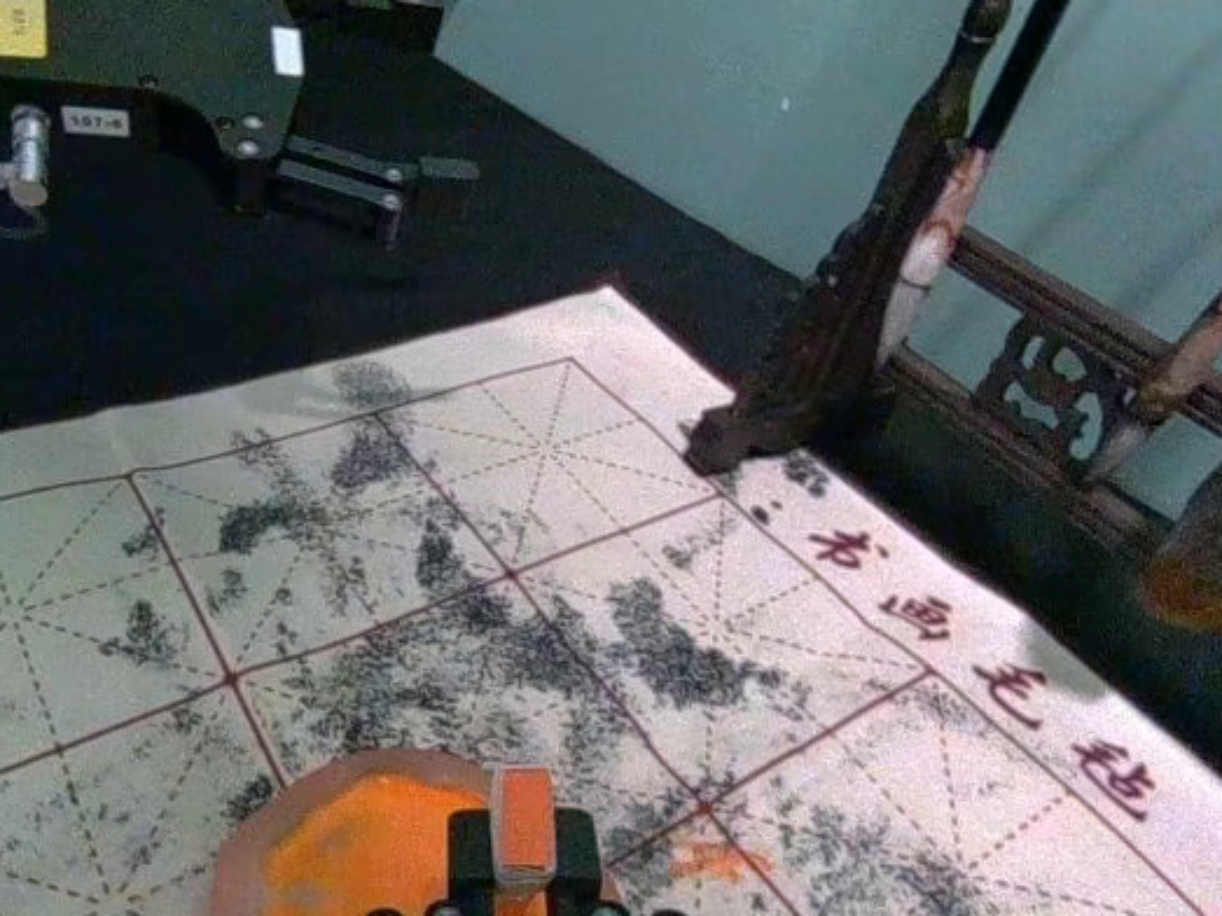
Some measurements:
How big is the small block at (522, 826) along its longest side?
Around 1.7 centimetres.

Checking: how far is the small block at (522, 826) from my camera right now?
Around 13.9 centimetres.

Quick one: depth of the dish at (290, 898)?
Around 21.3 centimetres.

